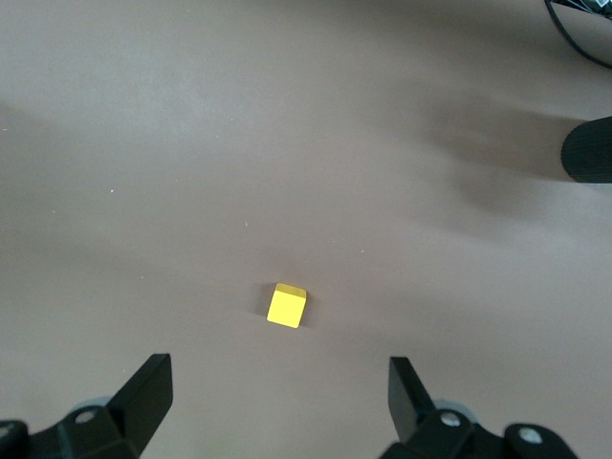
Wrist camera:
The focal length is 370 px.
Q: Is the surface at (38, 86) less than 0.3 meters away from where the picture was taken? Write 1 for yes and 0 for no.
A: 0
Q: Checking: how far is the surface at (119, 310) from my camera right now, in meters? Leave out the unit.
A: 0.620
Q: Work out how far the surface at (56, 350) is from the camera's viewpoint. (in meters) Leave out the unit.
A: 0.630
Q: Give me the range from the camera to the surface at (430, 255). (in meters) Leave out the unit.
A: 0.603
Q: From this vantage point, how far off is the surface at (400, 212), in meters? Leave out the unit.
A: 0.595
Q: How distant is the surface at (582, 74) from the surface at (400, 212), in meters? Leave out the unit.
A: 0.349
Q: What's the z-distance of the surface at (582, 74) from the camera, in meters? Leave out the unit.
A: 0.564
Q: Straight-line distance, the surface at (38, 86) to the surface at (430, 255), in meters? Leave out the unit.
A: 0.676
